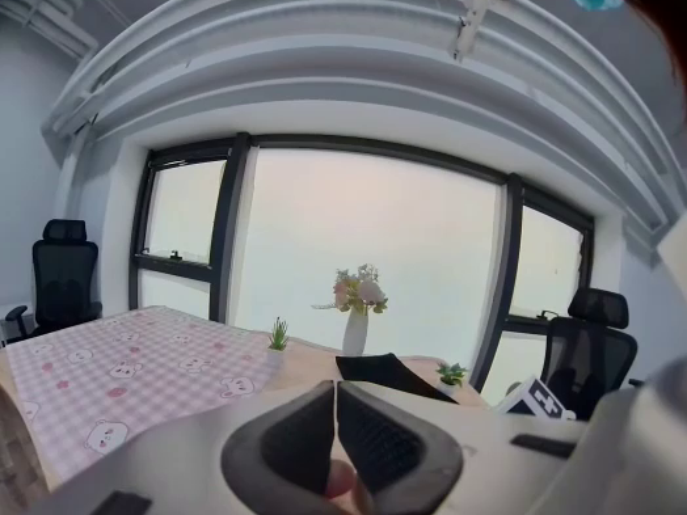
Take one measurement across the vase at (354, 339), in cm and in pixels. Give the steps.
True size ≈ 14.7 cm
Edges: (352, 355), (359, 312)
Size in the image = √((359 − 352)² + (355 − 312)²) = 44 px
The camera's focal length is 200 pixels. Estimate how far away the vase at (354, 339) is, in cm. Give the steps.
Depth = focal length × true size ÷ size in the image = 200 × 14.7 ÷ 44 = 66.8 cm
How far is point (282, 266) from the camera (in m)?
1.144
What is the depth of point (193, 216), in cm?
115.8
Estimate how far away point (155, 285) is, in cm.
123.3
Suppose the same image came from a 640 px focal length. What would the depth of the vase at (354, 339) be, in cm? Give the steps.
Depth = focal length × true size ÷ size in the image = 640 × 14.7 ÷ 44 = 213.8 cm
